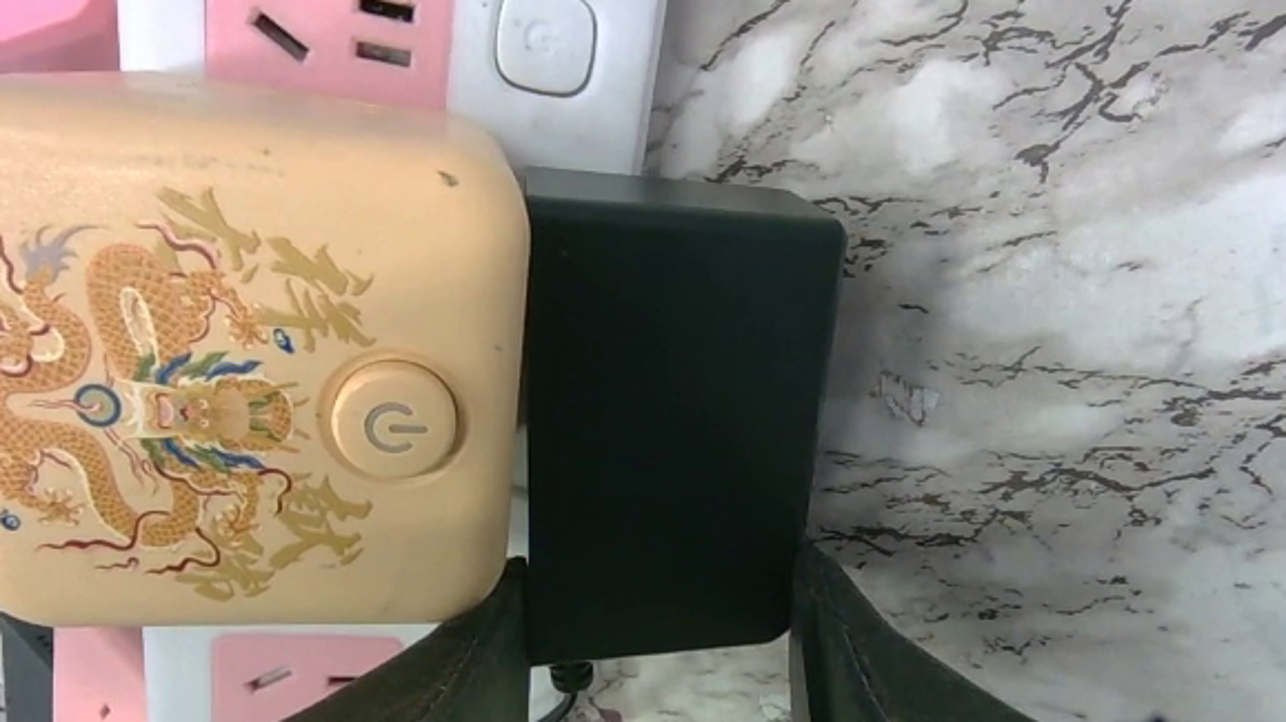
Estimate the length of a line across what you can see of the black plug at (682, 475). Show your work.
Physical size: about 7.4 cm
Edges: (681, 649), (686, 182)
Apparent size = sqrt((686 - 681)^2 + (649 - 182)^2) = 467 px
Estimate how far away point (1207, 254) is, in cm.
12.1
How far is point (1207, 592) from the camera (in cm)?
12.9
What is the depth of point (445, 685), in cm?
9.2
